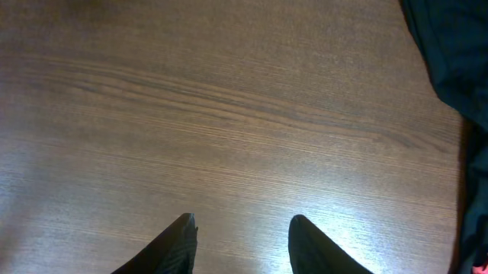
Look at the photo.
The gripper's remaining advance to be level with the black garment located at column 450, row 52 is 251 millimeters.
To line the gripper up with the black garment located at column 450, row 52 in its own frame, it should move 258 millimeters to the right and 39 millimeters up.
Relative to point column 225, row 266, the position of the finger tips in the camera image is higher.
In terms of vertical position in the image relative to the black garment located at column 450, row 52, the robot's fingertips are further down.
